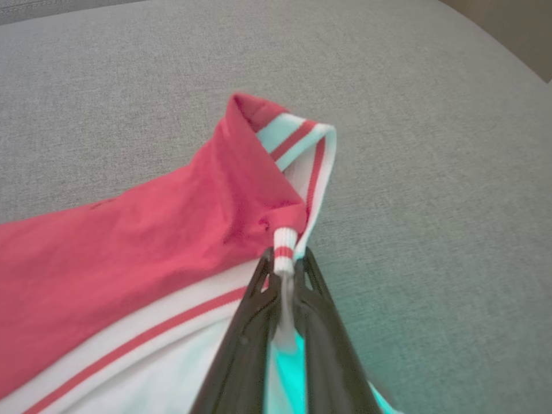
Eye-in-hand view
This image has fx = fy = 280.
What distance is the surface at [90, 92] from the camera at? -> 20.9 cm
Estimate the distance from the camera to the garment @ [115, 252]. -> 13.2 cm
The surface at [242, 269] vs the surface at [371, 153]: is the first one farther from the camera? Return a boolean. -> false
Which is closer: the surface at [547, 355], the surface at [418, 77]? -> the surface at [547, 355]
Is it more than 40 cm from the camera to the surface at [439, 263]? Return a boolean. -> false
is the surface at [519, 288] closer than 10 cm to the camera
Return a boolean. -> false
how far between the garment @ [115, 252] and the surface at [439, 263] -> 16.8 cm
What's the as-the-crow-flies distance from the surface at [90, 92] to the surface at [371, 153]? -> 20.2 cm
